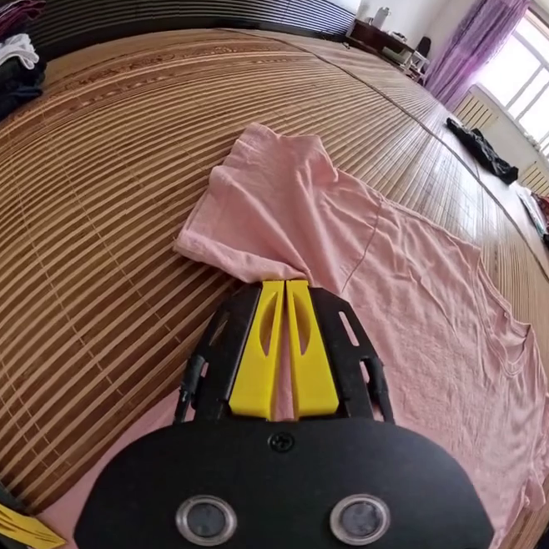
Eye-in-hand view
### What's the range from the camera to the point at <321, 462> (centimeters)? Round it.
4 cm

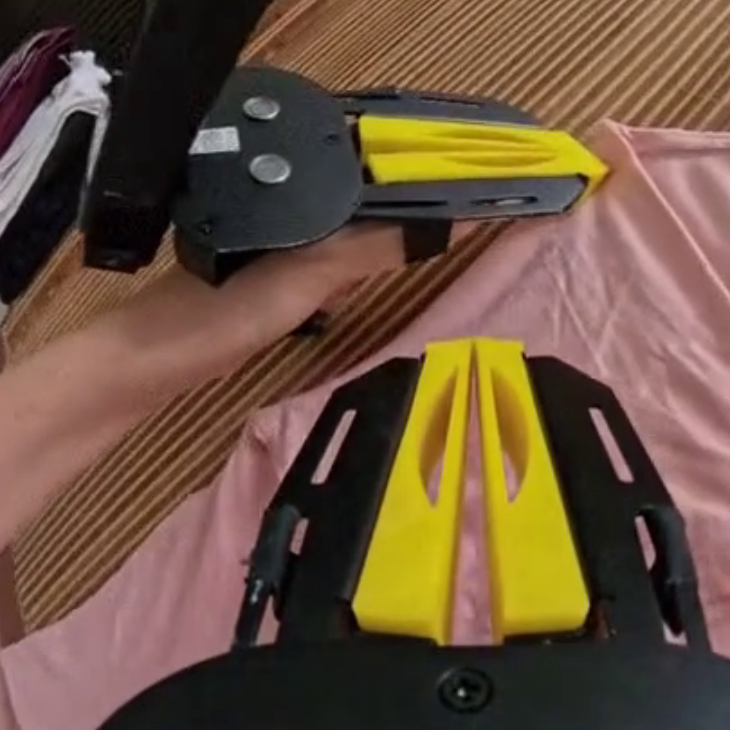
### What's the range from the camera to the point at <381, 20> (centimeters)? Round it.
40 cm

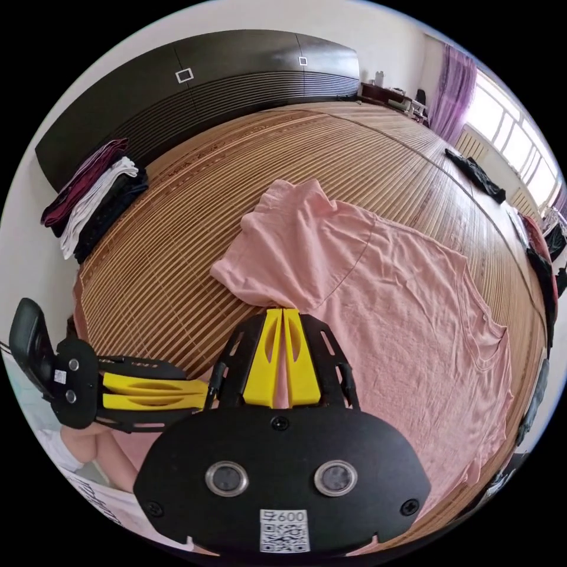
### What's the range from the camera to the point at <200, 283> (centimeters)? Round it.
22 cm

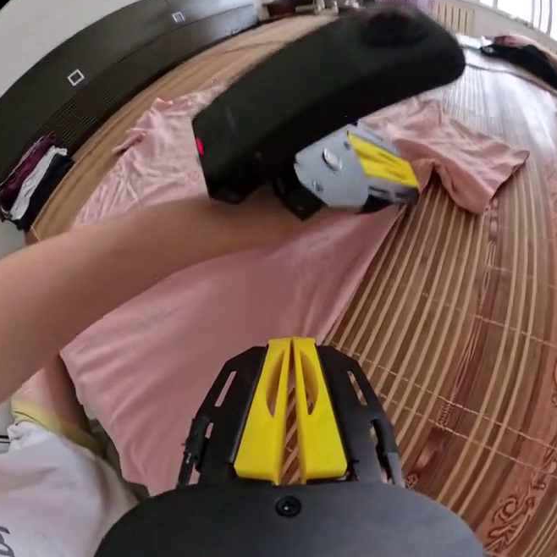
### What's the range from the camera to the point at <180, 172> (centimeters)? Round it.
37 cm

